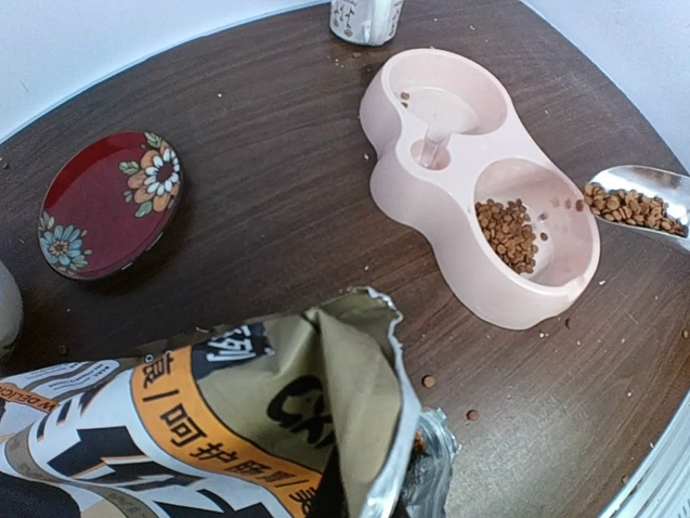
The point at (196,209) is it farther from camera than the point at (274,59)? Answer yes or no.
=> No
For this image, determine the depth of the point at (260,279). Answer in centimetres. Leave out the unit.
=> 28.4
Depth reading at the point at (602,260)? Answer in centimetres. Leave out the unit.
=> 32.1
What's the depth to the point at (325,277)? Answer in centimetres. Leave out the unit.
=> 28.9
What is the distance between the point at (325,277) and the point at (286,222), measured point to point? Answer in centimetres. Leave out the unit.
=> 5.9
